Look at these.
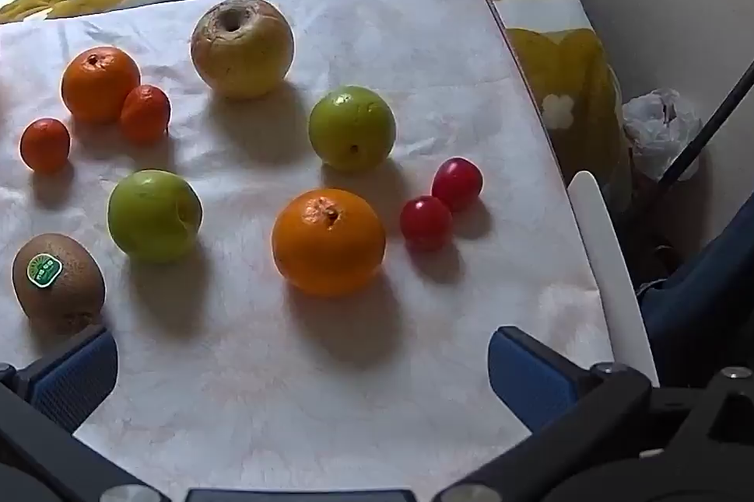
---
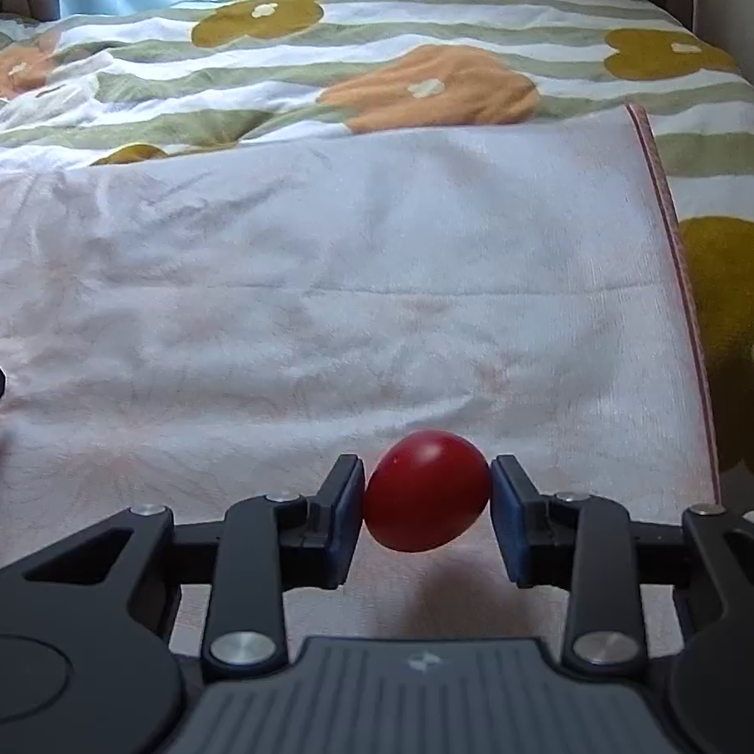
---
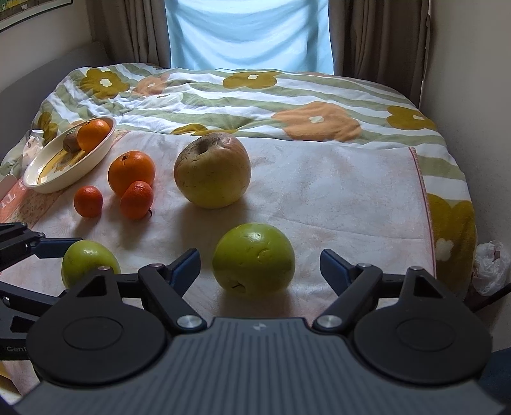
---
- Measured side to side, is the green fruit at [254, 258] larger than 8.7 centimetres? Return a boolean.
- False
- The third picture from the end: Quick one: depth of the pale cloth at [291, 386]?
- Roughly 29.3 centimetres
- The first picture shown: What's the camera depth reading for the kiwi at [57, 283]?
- Roughly 28.7 centimetres
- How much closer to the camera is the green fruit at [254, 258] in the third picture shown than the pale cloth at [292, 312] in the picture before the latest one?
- 12.7 centimetres
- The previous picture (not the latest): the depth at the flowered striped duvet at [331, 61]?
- Roughly 87.4 centimetres
